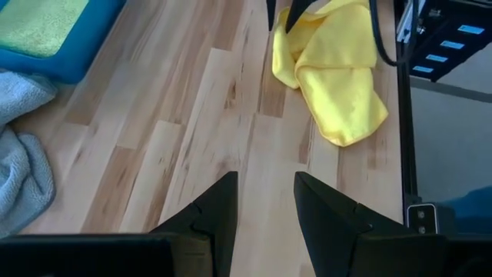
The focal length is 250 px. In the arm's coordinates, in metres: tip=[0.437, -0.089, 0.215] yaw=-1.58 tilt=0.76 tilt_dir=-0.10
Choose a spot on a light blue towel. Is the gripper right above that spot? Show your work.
Light blue towel: at (26, 176)
Where the gripper would land: (242, 225)
Offset right in the picture ≈ -0.264 m
Offset up in the picture ≈ 0.053 m
Picture right, in the arm's axes = (cos(yaw), sin(yaw)) = (cos(-1.58), sin(-1.58)) = (-0.009, -1.000)
Picture up, in the arm's axes = (-sin(yaw), cos(yaw)) = (1.000, -0.009)
Move = offset right × picture right + offset up × picture up = -0.264 × (-0.009, -1.000) + 0.053 × (1.000, -0.009) = (0.055, 0.264) m
Goal = tip + move = (0.437, -0.089) + (0.055, 0.264) = (0.492, 0.175) m
Distance to move = √(0.055² + 0.264²) = 0.270 m
Lined up (within 0.02 m)? 0.270 ≥ 0.02, so no
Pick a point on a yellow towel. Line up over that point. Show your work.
Yellow towel: at (325, 57)
Where the gripper would land: (242, 225)
Offset right in the picture ≈ 0.125 m
Offset up in the picture ≈ 0.242 m
Picture right, in the arm's axes = (cos(yaw), sin(yaw)) = (cos(-1.58), sin(-1.58)) = (-0.009, -1.000)
Picture up, in the arm's axes = (-sin(yaw), cos(yaw)) = (1.000, -0.009)
Move = offset right × picture right + offset up × picture up = 0.125 × (-0.009, -1.000) + 0.242 × (1.000, -0.009) = (0.241, -0.127) m
Goal = tip + move = (0.437, -0.089) + (0.241, -0.127) = (0.678, -0.216) m
Distance to move = √(0.241² + (-0.127)²) = 0.272 m
Already lined up (within 0.02 m)? 0.272 ≥ 0.02, so no
